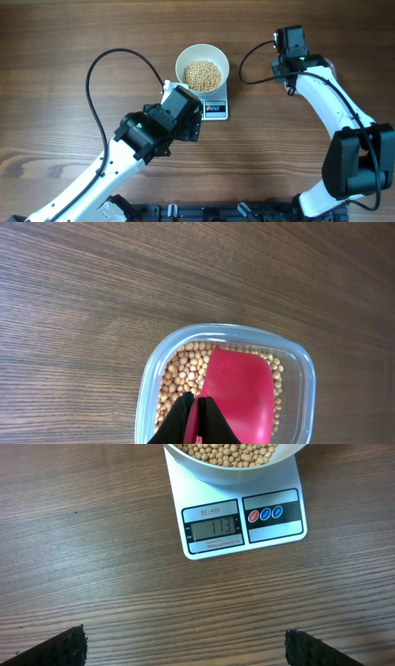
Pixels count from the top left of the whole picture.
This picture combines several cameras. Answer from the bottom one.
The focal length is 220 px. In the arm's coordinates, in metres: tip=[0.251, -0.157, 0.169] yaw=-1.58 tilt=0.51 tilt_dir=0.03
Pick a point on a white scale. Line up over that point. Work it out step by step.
White scale: pixel (245, 517)
Going straight down, the gripper lands at: (193, 599)
Error right in the picture ≈ 0.060 m
Error up in the picture ≈ 0.100 m
Picture right, in the arm's axes = (cos(yaw), sin(yaw)) = (cos(-1.58), sin(-1.58)) = (-0.009, -1.000)
Picture up, in the arm's axes = (-sin(yaw), cos(yaw)) = (1.000, -0.009)
Move = error right * picture right + error up * picture up = 0.060 * (-0.009, -1.000) + 0.100 * (1.000, -0.009) = (0.099, -0.061) m
Goal = tip + move = (0.251, -0.157) + (0.099, -0.061) = (0.350, -0.218) m
Distance to move = sqrt(0.099^2 + (-0.061)^2) = 0.116 m
Lined up before moving (within 0.02 m)? 0.116 >= 0.02, so no
